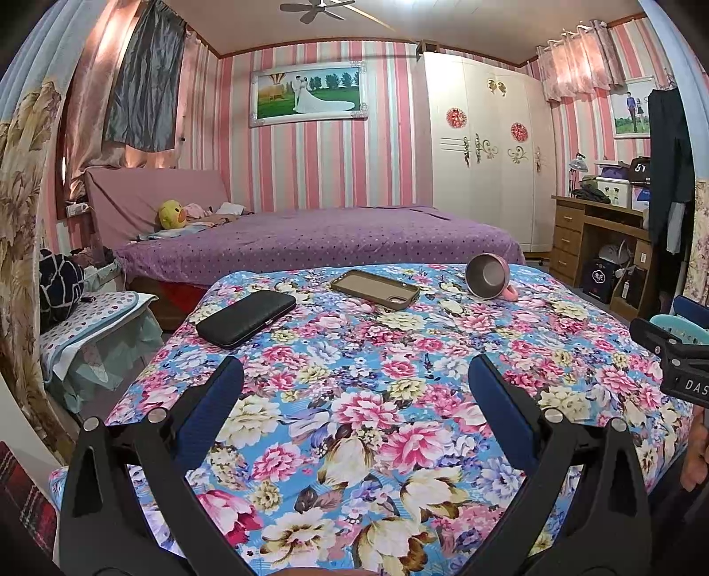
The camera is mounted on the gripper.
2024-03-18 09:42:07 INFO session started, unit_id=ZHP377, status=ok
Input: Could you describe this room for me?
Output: It's a bedroom with pink, white and grey striped wallpaper, a bed with a purple cover, a tall pale wardrobe and a wooden desk. In the foreground, a surface draped in a bright floral cloth holds a few items, with dark gripper jaws reaching in from the bottom. Curtains hang at the sides and framed pictures decorate the walls.
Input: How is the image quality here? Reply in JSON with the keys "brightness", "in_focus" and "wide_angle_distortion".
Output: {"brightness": "well lit", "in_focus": true, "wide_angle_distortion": true}
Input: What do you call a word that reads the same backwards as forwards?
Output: A palindrome
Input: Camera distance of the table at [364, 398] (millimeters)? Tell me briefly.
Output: Close to 237 millimeters.
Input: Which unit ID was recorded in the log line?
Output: The recorded unit ID is ZHP377.
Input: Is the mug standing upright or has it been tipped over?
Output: Tipped on its side
